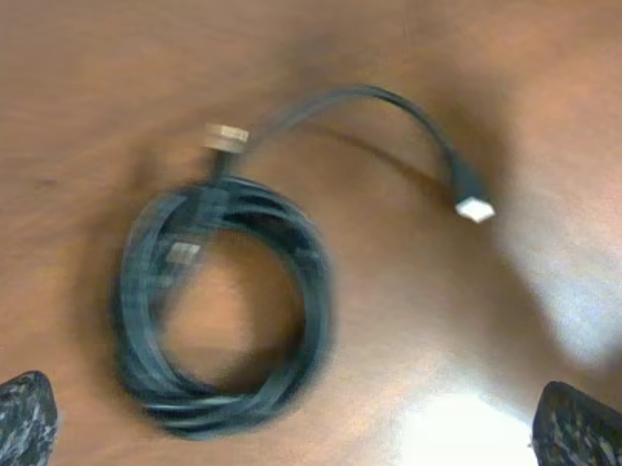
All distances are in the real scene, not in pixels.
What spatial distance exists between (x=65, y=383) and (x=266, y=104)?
196mm

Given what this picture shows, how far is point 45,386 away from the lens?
0.091 m

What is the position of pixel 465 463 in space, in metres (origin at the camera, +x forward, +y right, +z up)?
(0.289, 0.089, -0.133)

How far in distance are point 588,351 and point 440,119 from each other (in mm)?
189

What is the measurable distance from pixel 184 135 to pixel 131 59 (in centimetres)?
5.8

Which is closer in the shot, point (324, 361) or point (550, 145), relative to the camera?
point (324, 361)

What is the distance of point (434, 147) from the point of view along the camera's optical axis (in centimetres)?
35.2

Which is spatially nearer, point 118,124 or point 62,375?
point 62,375

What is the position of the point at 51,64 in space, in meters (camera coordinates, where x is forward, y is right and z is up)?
(0.283, -0.149, 0.097)

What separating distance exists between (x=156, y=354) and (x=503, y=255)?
233mm

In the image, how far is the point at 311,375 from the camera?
10.58 inches

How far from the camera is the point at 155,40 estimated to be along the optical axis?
30.8cm

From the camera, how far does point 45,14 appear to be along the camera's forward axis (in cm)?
29.1

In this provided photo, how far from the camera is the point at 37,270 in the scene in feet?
0.816

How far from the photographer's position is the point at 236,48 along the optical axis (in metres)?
0.325

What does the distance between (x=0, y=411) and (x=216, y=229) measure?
8.19 inches

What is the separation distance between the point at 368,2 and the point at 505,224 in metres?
0.193

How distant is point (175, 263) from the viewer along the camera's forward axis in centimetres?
26.8

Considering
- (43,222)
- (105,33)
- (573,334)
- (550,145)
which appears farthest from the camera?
(550,145)

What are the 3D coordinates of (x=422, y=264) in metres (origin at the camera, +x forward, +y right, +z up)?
(0.320, 0.070, -0.020)

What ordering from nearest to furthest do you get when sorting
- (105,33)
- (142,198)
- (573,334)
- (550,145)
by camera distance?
(142,198) → (105,33) → (573,334) → (550,145)

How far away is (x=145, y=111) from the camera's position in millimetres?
292

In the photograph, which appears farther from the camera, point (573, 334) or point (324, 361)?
point (573, 334)
